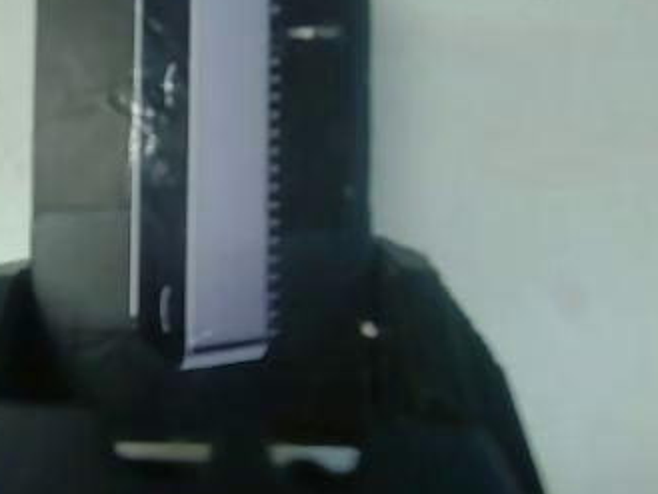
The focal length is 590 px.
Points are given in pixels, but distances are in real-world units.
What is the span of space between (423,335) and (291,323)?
0.82 inches

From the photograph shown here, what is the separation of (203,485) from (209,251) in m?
0.052

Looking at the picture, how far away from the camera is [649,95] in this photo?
178mm

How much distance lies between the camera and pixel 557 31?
17.7 cm

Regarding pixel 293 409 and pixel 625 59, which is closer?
pixel 293 409

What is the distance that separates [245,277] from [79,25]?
53mm

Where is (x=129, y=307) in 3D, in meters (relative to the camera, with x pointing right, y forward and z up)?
(-0.031, 0.090, -0.009)

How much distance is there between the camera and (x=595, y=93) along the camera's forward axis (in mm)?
175

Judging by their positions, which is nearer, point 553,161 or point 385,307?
point 385,307

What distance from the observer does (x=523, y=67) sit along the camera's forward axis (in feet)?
0.564

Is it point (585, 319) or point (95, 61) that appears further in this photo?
point (585, 319)

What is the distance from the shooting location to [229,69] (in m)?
0.102

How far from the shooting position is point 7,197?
128 millimetres

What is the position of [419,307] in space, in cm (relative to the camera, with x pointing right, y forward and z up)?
(1.3, 9.2, -0.9)

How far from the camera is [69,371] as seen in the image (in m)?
0.086

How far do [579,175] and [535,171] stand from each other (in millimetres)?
11

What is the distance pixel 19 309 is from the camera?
85 mm

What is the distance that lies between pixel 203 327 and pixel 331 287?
2.2cm

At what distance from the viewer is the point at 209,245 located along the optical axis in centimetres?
9.3

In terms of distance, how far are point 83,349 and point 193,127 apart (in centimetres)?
4.1

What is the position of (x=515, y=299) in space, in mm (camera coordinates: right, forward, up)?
(43, 153, -13)
